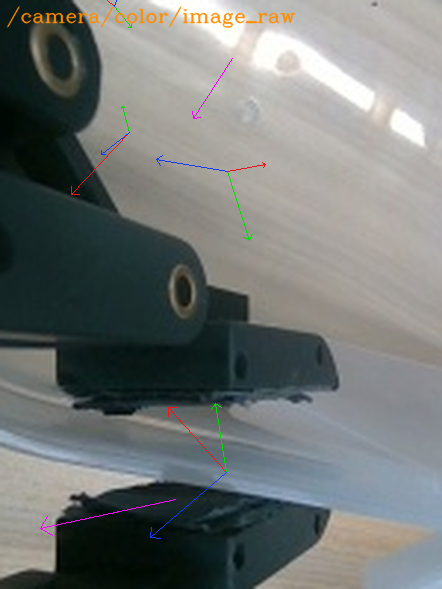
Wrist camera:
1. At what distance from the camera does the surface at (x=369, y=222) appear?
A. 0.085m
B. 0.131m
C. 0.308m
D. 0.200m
D
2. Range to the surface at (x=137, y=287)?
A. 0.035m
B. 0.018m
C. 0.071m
C
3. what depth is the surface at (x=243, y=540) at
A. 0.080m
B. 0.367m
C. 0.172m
A
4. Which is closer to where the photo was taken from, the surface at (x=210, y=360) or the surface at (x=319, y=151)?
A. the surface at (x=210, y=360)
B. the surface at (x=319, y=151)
A
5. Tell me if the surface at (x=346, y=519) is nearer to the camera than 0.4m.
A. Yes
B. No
A
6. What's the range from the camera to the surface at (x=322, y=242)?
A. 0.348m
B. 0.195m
B
